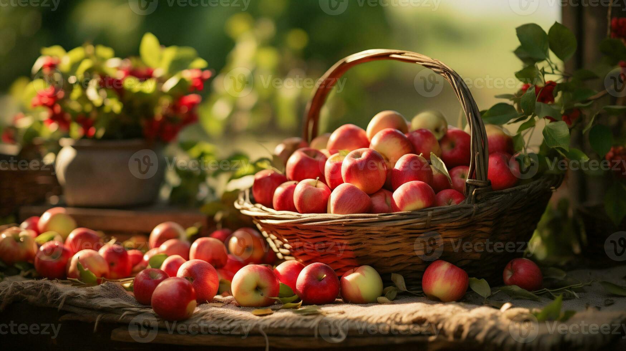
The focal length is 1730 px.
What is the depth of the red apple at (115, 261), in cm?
281.3
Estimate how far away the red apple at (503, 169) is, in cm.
273.2
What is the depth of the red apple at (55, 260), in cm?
281.2
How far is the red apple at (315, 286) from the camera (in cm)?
267.1
